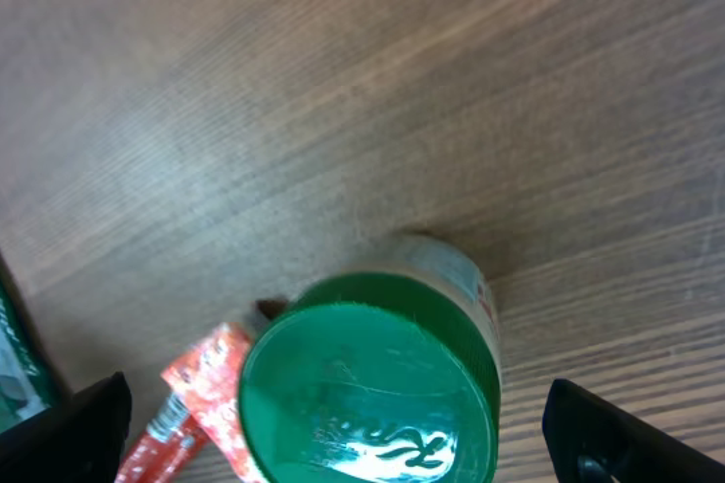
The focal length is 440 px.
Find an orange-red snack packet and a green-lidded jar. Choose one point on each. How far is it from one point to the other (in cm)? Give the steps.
Orange-red snack packet: pixel (202, 376), depth ≈ 18.9 cm
Green-lidded jar: pixel (372, 384), depth ≈ 10.0 cm
Offset across the image ≈ 7.2 cm
Depth offset = 18.9 − 10.0 = 8.9 cm
Straight-line distance = √(offset across the image² + depth offset²) = √(7.2² + 8.9²) = 11.4 cm
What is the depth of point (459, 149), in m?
0.163
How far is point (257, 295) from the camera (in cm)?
20.6
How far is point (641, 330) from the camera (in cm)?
15.5
